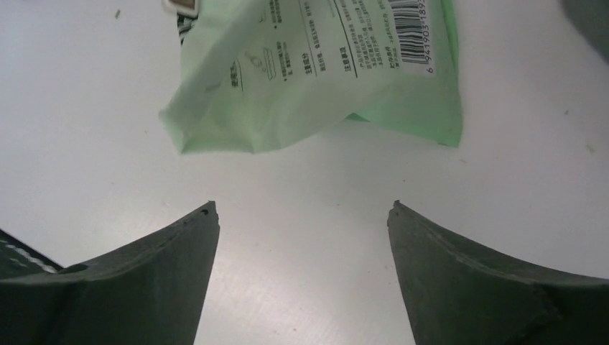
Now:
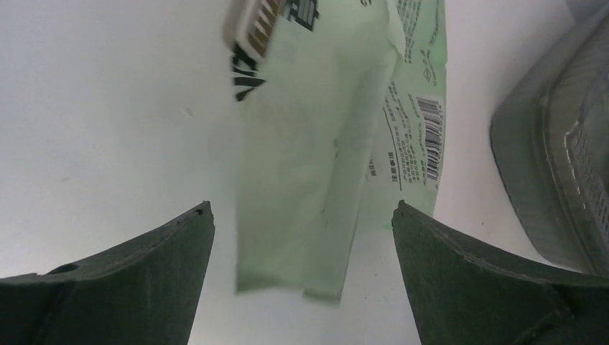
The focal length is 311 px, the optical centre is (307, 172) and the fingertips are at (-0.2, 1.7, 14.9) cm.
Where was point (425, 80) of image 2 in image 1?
out of view
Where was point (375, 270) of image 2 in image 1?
[405, 173]
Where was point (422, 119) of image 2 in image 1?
[389, 9]
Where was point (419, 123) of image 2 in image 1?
[383, 14]
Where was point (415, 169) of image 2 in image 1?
[377, 56]
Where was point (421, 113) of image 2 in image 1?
[389, 4]
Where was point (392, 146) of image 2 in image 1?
[345, 42]
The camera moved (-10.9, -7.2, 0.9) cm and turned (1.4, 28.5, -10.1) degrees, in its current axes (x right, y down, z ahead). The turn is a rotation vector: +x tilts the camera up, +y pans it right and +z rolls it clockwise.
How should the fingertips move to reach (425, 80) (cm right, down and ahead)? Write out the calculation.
Same point in image 1: out of view, so can't triangulate
Depth: about 23.2 cm
Right of the camera = (x - centre x) * depth / focal length = (425 - 307) * 23.2 / 311 = 8.8 cm
Down from the camera = (y - centre y) * depth / focal length = (80 - 172) * 23.2 / 311 = -6.9 cm
From the fingertips = (right, down, depth) - fingertips = (8.8, -6.9, 23.2) - (-0.2, 1.7, 14.9) = (9.0, -8.6, 8.3) cm
Would the fingertips close on that exact spot? no
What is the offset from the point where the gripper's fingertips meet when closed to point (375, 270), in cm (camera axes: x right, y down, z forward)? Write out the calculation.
Same point in image 1: (405, 173)
Lens distortion: small
Corrected for the turn = (405, 173) rotated by (-1.4, -28.5, 10.1) degrees = (245, 184)
Parallax in x = 245 - 375 = -130 px
Pixels from centre = 245 - 307 = -62 px
Depth = (focal length * move right - pixels from centre * move ahead) / parallax = (311 * (-10.9) - (-62) * 0.9) / (-130) = (-3389.9 - (-55.8)) / (-130) = -3334.1 / (-130) = 25.6 cm
Right of the camera = (x - centre x) * depth / focal length = (375 - 307) * 25.6 / 311 = 5.6 cm
Down from the camera = (y - centre y) * depth / focal length = (270 - 172) * 25.6 / 311 = 8.1 cm
From the fingertips = (right, down, depth) - fingertips = (5.6, 8.1, 25.6) - (-0.2, 1.7, 14.9) = (5.8, 6.4, 10.7) cm
Would the fingertips close on that exact spot? no
